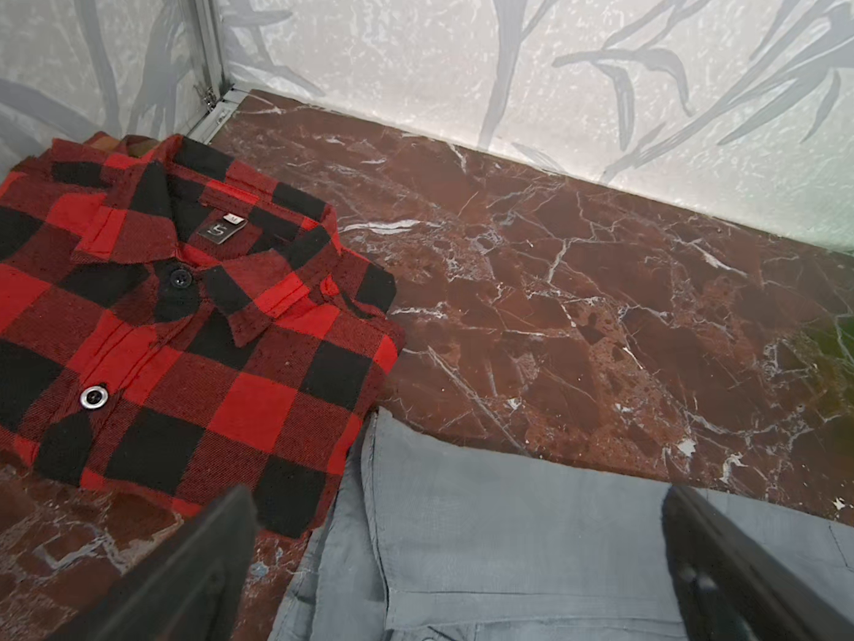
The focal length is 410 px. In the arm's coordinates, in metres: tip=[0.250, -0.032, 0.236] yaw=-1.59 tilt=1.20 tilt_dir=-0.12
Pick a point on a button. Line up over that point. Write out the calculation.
Button: pixel (95, 394)
Spot straight below the gripper: (366, 611)
Error right in the picture ≈ -0.168 m
Error up in the picture ≈ 0.085 m
Picture right, in the arm's axes = (cos(yaw), sin(yaw)) = (cos(-1.59), sin(-1.59)) = (-0.019, -1.000)
Picture up, in the arm's axes = (-sin(yaw), cos(yaw)) = (1.000, -0.019)
Move = error right * picture right + error up * picture up = -0.168 * (-0.019, -1.000) + 0.085 * (1.000, -0.019) = (0.088, 0.166) m
Target = tip + move = (0.250, -0.032) + (0.088, 0.166) = (0.338, 0.134) m
Distance to move = sqrt(0.088^2 + 0.166^2) = 0.188 m
Lined up before moving (within 0.02 m)? 0.188 >= 0.02, so no
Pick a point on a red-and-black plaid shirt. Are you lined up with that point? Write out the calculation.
Red-and-black plaid shirt: pixel (172, 365)
Spot straight below the gripper: (366, 611)
Error right in the picture ≈ -0.138 m
Error up in the picture ≈ 0.106 m
Picture right, in the arm's axes = (cos(yaw), sin(yaw)) = (cos(-1.59), sin(-1.59)) = (-0.019, -1.000)
Picture up, in the arm's axes = (-sin(yaw), cos(yaw)) = (1.000, -0.019)
Move = error right * picture right + error up * picture up = -0.138 * (-0.019, -1.000) + 0.106 * (1.000, -0.019) = (0.109, 0.136) m
Target = tip + move = (0.250, -0.032) + (0.109, 0.136) = (0.359, 0.104) m
Distance to move = sqrt(0.109^2 + 0.136^2) = 0.174 m
Lined up (within 0.02 m)? 0.174 >= 0.02, so no
